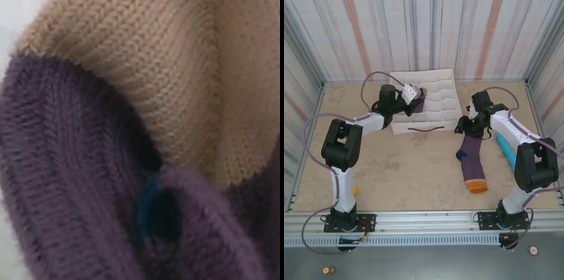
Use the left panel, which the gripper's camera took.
Depth reading at the rolled sock @ <178, 218>? Give it in cm.
Answer: About 7.8 cm
Depth reading at the surface at <72, 276>? Give it in cm.
Answer: About 6.3 cm
Depth reading at the surface at <13, 89>? Give it in cm.
Answer: About 7.1 cm
